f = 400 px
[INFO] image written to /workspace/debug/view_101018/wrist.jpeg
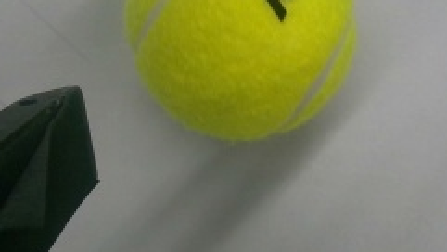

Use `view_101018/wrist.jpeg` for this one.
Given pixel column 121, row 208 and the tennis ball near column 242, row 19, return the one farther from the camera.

pixel column 121, row 208

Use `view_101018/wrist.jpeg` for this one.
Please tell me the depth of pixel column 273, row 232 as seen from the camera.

approximately 0.155 m

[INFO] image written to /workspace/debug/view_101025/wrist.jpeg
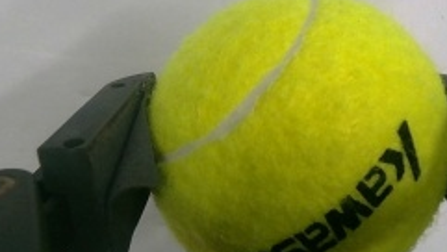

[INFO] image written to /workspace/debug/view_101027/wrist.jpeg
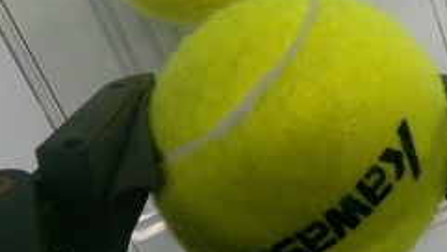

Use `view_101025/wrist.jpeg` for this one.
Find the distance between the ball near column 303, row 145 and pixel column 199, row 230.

approximately 0.024 m

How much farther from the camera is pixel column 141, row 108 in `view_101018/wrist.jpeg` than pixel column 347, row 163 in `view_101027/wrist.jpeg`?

0.094 m

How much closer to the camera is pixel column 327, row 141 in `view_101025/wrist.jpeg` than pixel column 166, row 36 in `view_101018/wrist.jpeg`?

0.041 m

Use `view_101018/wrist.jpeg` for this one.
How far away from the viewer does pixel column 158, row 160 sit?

approximately 0.153 m

